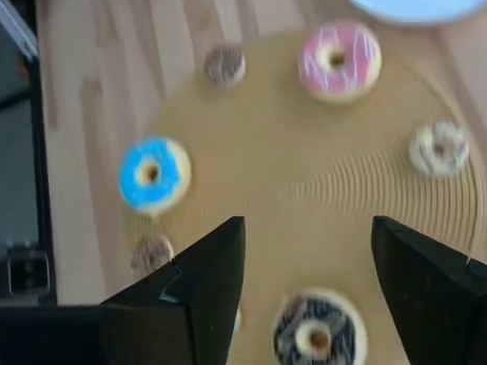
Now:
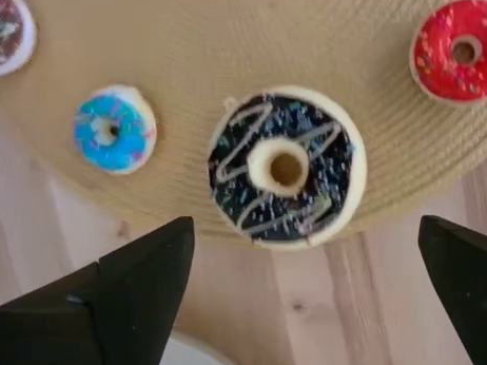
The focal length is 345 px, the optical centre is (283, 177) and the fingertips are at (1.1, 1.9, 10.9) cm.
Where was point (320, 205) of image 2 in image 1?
[339, 364]
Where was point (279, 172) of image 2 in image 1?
[315, 339]
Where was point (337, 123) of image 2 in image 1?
[346, 316]
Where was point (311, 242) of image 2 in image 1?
out of view
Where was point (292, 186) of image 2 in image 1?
[323, 348]
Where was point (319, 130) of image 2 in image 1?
[336, 319]
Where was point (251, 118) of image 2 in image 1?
[296, 311]
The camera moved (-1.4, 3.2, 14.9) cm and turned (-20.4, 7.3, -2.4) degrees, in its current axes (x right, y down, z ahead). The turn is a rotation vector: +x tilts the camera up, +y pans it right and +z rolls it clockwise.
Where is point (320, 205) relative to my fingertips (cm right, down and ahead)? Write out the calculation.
Same point in image 1: (339, 364)
Lens distortion: small
Without the rotation = (339, 364) rotated by (20.4, -7.3, 2.4) degrees = (286, 226)
Shift in x = 286 - 320 = -34 px
Pixels from centre = 286 - 283 = 3 px
Depth = (focal length × move right - pixels from centre × move ahead) / shift = (345 × (-1.4) - 3 × 14.9) / (-34) = (-483 - 44.7) / (-34) = -527.7 / (-34) = 15.5 cm
Right of the camera = (x - centre x) × depth / focal length = (320 - 283) × 15.5 / 345 = 1.7 cm
Down from the camera = (y - centre y) × depth / focal length = (205 - 177) × 15.5 / 345 = 1.3 cm
From the fingertips = (right, down, depth) - fingertips = (1.7, 1.3, 15.5) - (1.1, 1.9, 10.9) = (0.6, -0.6, 4.6) cm
Between the fingers? no
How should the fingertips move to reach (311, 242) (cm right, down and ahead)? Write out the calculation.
Same point in image 1: out of view, so can't triangulate
Depth by eye ≈ 16.9 cm
Right of the camera = (x - centre x) × depth / focal length = (311 - 283) × 16.9 / 345 = 1.4 cm
Down from the camera = (y - centre y) × depth / focal length = (242 - 177) × 16.9 / 345 = 3.2 cm
From the fingertips = (right, down, depth) - fingertips = (1.4, 3.2, 16.9) - (1.1, 1.9, 10.9) = (0.3, 1.3, 6.0) cm
Between the fingers? no
